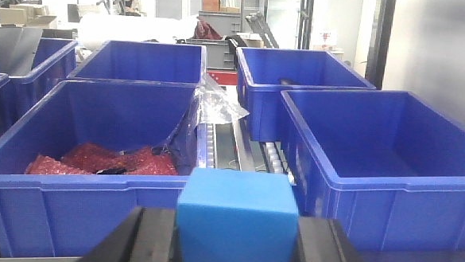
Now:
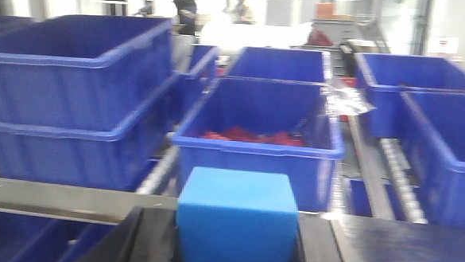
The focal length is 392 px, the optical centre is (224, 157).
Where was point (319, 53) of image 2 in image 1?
[199, 48]
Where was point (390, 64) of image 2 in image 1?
[270, 59]
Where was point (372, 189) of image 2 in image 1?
hidden
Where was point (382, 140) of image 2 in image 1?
[266, 144]
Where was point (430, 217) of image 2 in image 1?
hidden
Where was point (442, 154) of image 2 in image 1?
[321, 170]
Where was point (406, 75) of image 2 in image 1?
[288, 70]
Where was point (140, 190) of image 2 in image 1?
out of view
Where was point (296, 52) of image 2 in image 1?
[172, 47]
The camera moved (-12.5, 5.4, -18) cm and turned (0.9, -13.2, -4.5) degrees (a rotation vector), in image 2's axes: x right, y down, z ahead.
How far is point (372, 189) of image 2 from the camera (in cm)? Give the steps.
Match in image 1: hidden, so can't triangulate
Depth: about 91.8 cm
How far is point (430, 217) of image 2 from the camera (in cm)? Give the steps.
Match in image 1: hidden, so can't triangulate
Depth: about 84.5 cm
